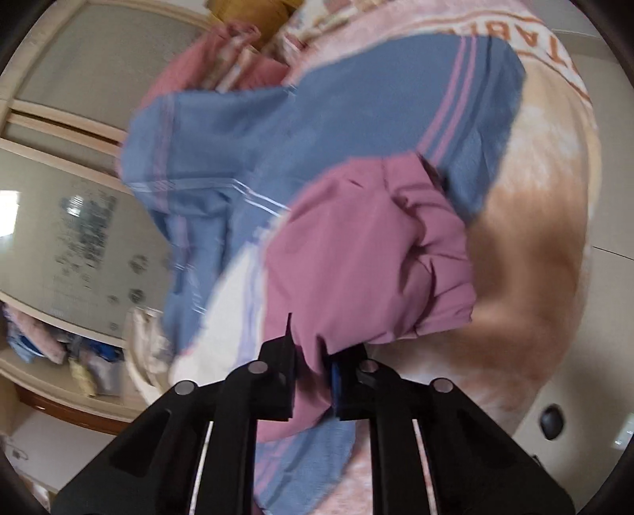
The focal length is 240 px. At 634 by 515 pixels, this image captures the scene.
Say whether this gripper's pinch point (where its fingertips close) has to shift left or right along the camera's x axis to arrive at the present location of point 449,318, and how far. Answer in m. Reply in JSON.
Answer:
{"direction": "right", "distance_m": 0.053}

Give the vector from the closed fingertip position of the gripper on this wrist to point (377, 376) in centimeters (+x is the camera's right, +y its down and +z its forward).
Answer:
(2.0, 0.2, -5.7)

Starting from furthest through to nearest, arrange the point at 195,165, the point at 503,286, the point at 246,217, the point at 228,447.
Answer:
the point at 195,165 → the point at 246,217 → the point at 503,286 → the point at 228,447

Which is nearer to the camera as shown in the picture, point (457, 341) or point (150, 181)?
point (457, 341)

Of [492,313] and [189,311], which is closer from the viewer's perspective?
[492,313]

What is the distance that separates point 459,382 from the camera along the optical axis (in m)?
0.12

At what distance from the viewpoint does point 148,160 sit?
558 millimetres

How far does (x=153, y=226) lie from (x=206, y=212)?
2.255ft

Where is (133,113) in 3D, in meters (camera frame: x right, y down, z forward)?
(-0.963, -0.786, 0.853)

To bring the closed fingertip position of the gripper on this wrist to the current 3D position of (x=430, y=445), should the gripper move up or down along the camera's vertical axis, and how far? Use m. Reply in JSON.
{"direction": "down", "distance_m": 0.019}

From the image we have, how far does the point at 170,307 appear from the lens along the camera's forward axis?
0.92 m

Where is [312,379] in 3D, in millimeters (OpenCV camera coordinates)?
(-1, 50, 93)

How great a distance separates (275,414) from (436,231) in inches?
3.50

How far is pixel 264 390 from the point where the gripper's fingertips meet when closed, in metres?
0.06

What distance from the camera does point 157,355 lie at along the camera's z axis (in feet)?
1.88

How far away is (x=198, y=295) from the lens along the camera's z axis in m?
0.62

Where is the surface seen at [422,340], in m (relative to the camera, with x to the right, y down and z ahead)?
(0.073, 0.054, 0.148)

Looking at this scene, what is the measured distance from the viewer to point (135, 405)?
3.625ft

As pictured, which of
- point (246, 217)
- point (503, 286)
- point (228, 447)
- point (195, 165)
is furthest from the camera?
point (195, 165)

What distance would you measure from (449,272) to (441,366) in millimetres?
85

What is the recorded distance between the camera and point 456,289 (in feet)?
0.28

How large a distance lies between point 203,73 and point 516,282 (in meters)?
0.91

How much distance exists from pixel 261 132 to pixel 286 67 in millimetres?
385

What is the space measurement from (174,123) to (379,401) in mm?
770

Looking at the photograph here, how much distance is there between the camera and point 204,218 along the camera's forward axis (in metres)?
0.65

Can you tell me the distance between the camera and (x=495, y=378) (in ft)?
0.33
